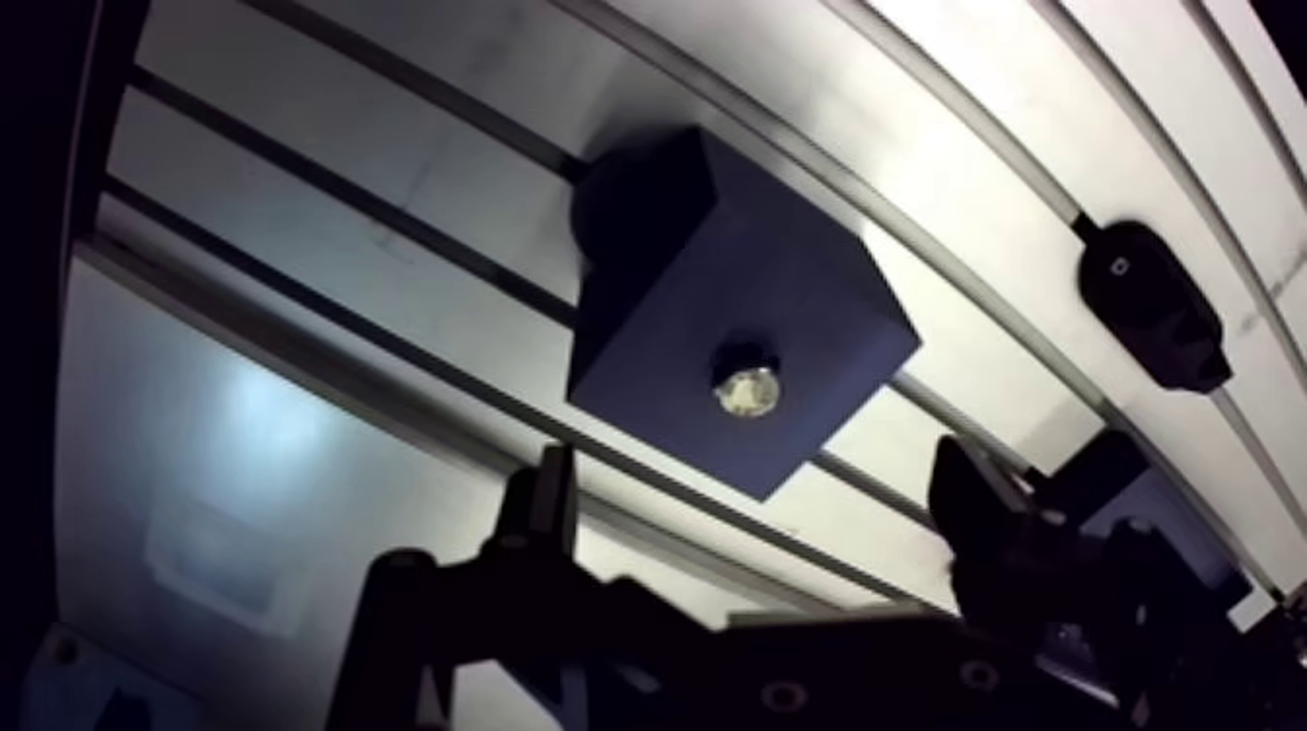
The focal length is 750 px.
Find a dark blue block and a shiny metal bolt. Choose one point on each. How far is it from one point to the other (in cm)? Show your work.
Dark blue block: pixel (728, 267), depth ≈ 19.0 cm
Shiny metal bolt: pixel (745, 391), depth ≈ 20.3 cm
Difference across the image ≈ 3.3 cm
Depth difference = 20.3 − 19.0 = 1.3 cm
Total distance = √(difference across the image² + depth difference²) = √(3.3² + 1.3²) = 3.5 cm
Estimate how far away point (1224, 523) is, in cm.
35.4
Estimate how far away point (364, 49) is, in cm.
22.7
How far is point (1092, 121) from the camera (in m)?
0.23
